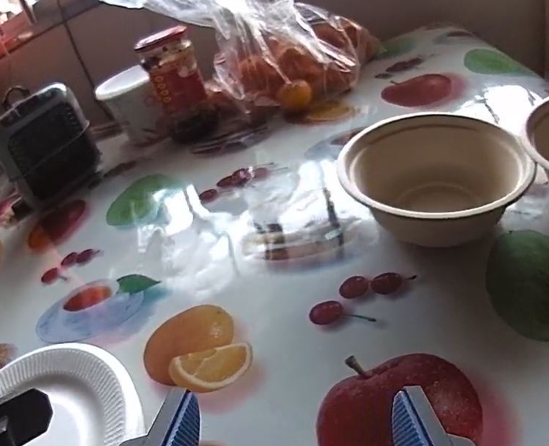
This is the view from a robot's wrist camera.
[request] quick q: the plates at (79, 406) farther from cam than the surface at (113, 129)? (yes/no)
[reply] No
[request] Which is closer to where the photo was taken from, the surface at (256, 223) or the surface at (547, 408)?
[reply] The surface at (547, 408) is the nearer one.
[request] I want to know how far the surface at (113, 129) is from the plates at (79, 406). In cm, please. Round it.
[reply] Best guess: 53 centimetres.
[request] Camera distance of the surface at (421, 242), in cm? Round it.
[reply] 27 centimetres or so.
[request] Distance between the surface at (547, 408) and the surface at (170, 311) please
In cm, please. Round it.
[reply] My estimate is 25 centimetres.
